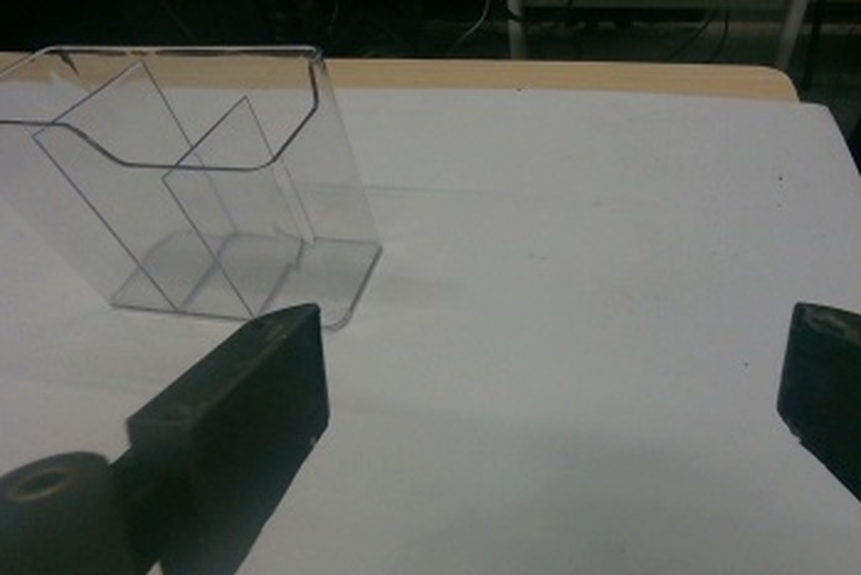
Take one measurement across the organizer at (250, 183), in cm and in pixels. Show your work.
True span ≈ 12.0 cm
Edges: (181, 48), (181, 312)
Span in pixels = 312 - 48 = 264 px
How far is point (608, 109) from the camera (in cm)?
35.2
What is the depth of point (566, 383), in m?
0.215
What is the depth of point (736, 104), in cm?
34.6
